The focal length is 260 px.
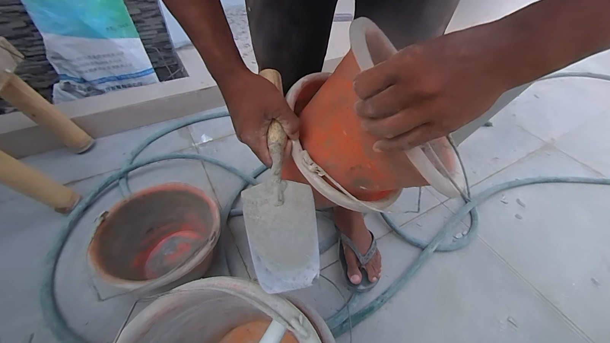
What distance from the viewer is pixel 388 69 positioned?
20.3 centimetres

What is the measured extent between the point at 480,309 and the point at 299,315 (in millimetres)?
530

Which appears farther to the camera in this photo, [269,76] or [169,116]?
[169,116]

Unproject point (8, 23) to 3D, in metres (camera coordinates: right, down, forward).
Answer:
(-0.913, -0.456, 0.807)

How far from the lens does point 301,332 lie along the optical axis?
27.8cm

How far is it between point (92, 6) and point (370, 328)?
1197 mm

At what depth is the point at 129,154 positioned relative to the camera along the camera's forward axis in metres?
0.842

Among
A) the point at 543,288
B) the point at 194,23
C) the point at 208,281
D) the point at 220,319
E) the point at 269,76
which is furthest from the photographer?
the point at 543,288

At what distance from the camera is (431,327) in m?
0.574

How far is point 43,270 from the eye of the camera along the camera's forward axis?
638mm

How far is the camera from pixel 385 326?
0.573m

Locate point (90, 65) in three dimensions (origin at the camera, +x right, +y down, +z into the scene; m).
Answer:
(-0.711, -0.350, 0.869)

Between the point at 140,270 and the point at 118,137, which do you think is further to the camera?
the point at 118,137

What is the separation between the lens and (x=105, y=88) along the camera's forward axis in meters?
0.937

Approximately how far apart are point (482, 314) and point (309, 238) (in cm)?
53.1

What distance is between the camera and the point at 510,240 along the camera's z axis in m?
0.705

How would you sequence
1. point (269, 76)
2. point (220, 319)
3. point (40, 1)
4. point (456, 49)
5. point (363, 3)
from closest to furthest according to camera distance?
point (456, 49)
point (269, 76)
point (220, 319)
point (363, 3)
point (40, 1)

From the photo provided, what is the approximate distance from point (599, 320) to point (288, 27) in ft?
2.857

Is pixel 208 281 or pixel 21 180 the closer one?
pixel 208 281

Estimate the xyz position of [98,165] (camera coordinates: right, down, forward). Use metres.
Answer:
(-0.636, -0.019, 0.808)

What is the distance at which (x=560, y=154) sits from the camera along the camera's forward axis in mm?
958

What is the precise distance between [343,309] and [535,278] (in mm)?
480

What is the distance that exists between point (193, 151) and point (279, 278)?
70.6cm
